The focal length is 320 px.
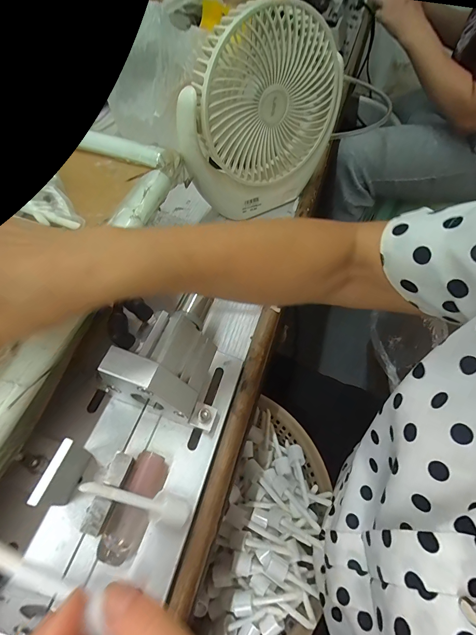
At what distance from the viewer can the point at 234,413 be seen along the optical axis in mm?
295

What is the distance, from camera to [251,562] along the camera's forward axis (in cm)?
37.2

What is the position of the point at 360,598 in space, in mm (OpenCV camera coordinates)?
(94, 215, 247)

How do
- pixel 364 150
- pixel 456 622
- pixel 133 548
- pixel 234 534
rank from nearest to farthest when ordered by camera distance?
pixel 456 622 → pixel 133 548 → pixel 234 534 → pixel 364 150

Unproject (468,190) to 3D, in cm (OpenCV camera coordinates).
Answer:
(51.0, -28.0, 69.9)

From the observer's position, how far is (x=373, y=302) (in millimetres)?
249

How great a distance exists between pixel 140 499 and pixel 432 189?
31.02 inches

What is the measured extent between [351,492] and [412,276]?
0.635 feet

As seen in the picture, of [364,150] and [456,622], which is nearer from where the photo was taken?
[456,622]

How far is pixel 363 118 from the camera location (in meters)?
0.944

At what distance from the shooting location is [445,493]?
0.597 feet

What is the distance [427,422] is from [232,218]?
0.336m

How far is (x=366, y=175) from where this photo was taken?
661 mm

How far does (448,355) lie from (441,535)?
0.097 meters

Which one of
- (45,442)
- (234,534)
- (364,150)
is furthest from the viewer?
(364,150)

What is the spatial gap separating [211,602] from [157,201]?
46.2 centimetres

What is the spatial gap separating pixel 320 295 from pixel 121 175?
23.2 centimetres

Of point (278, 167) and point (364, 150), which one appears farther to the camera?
point (364, 150)

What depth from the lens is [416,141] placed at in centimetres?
62.7

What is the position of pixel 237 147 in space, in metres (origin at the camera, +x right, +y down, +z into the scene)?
(0.000, -0.192, 0.358)

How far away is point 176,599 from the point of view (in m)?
0.228

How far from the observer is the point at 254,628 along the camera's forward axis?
35.8cm

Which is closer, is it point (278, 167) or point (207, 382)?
point (207, 382)
